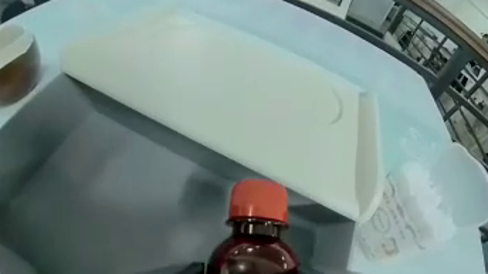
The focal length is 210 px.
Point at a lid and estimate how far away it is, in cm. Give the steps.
Location: (253, 199)
Edges: (258, 217), (261, 180)
Span in the image = √((261 - 258)² + (217 - 180)²) = 37 px
True span ≈ 1.8 cm
Depth = focal length × true span / span in the image = 210 × 1.8 / 37 = 10.2 cm
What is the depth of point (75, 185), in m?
0.148
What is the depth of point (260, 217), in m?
0.094
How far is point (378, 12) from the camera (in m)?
4.930
